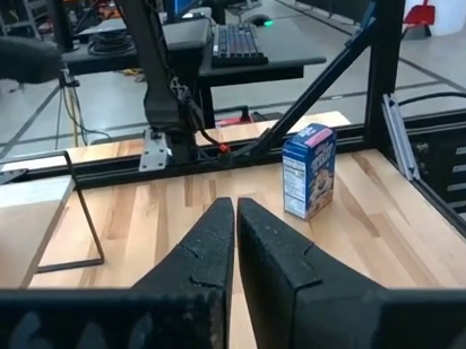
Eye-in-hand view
The actual length of the blue box near 309,149 is close to 13.4cm.
